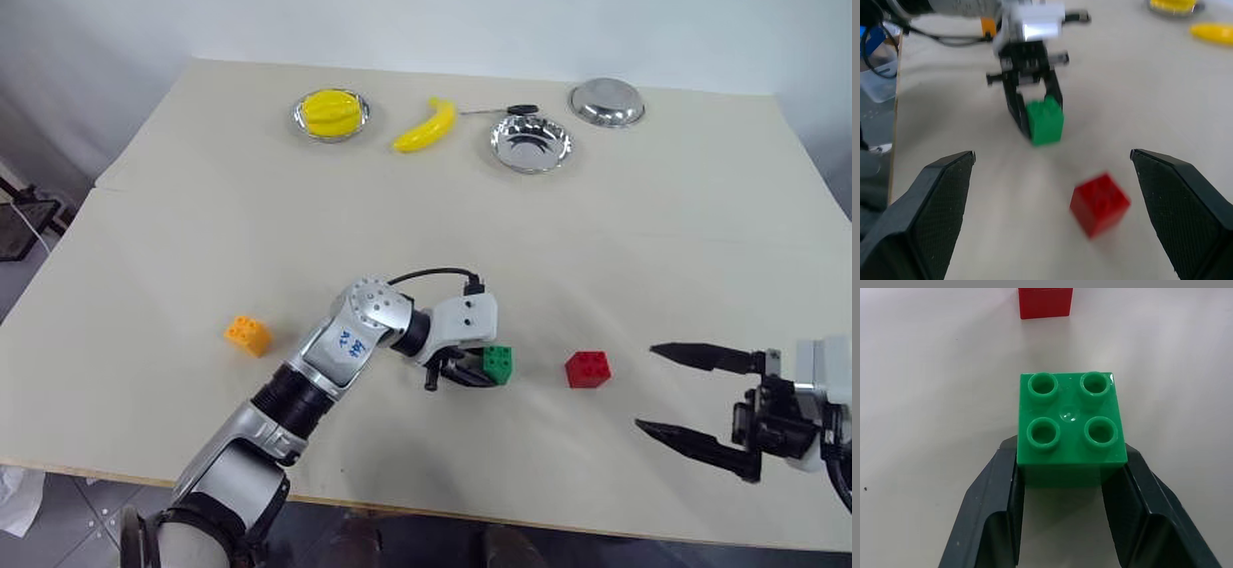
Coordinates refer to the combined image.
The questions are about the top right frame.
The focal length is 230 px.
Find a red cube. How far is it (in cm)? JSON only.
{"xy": [1099, 203], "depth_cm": 16.6}
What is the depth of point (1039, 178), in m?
0.228
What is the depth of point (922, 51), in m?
0.409
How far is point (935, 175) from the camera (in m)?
0.070
